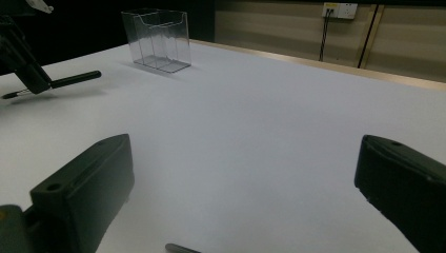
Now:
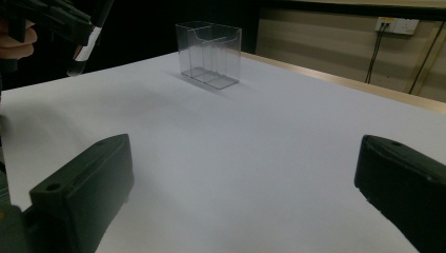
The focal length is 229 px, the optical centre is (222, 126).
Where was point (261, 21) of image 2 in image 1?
[217, 13]
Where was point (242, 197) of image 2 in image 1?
[191, 161]
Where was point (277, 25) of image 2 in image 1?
[233, 16]
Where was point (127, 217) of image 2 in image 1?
hidden
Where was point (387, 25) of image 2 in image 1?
[332, 11]
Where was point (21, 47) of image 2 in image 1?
out of view
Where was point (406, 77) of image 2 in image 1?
[352, 58]
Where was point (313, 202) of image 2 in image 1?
[256, 157]
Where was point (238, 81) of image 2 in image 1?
[190, 65]
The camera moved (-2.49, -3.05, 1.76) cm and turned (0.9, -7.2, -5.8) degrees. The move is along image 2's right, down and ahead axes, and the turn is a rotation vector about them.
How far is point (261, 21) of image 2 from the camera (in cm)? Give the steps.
Same point in image 1: (217, 13)
Lens distortion: small
Without the rotation = (217, 13) rotated by (-0.9, 7.2, 5.8) degrees = (257, 18)
Disparity in x = 257 − 261 = -4 px, too small to triangulate
Estimated depth ≈ 163.3 cm
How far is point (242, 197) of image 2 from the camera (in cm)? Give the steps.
Same point in image 1: (191, 161)
Lens distortion: small
Without the rotation = (191, 161) rotated by (-0.9, 7.2, 5.8) degrees = (216, 162)
Disparity in y = 162 − 197 = -35 px
Pixels from centre = 162 − 126 = 36 px
Depth = (focal length × move down − pixels from centre × move ahead) / disparity = (229 × (-3.05) − 36 × 1.76) / (-35) = (-698.45 − 63.36) / (-35) = -761.81 / (-35) = 21.8 cm
